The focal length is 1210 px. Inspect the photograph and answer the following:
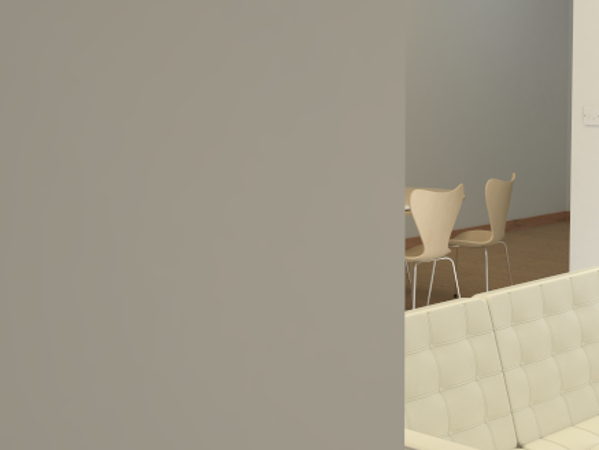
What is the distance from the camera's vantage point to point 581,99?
23.1 feet

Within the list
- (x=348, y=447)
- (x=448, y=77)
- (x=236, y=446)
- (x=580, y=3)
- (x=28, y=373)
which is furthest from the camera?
(x=448, y=77)

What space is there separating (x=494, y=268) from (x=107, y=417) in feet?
31.4

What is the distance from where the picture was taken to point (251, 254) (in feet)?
0.74

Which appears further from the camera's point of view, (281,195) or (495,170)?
(495,170)

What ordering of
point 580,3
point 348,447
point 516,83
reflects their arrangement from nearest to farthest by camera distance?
point 348,447 → point 580,3 → point 516,83

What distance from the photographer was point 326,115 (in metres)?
0.23

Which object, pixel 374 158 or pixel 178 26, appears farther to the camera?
pixel 374 158

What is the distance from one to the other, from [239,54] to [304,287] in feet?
0.16

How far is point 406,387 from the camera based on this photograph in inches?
144

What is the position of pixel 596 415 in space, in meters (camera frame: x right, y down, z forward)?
(1.05, 0.67, 4.26)

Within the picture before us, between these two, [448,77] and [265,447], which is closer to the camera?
[265,447]

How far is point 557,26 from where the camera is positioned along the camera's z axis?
11781 mm

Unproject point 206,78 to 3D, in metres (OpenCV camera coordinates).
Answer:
(-0.02, -0.03, 0.21)

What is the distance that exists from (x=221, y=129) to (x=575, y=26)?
23.2 feet

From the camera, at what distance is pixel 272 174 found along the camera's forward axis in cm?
23

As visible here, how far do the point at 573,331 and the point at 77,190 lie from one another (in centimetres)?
420

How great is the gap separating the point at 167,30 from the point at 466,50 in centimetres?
1087

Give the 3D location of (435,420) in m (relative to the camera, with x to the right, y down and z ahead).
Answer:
(0.41, 0.59, 3.70)

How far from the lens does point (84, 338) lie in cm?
20

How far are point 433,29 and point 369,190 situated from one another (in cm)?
1048

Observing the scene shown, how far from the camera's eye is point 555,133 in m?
11.9

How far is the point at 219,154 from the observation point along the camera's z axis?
22 cm
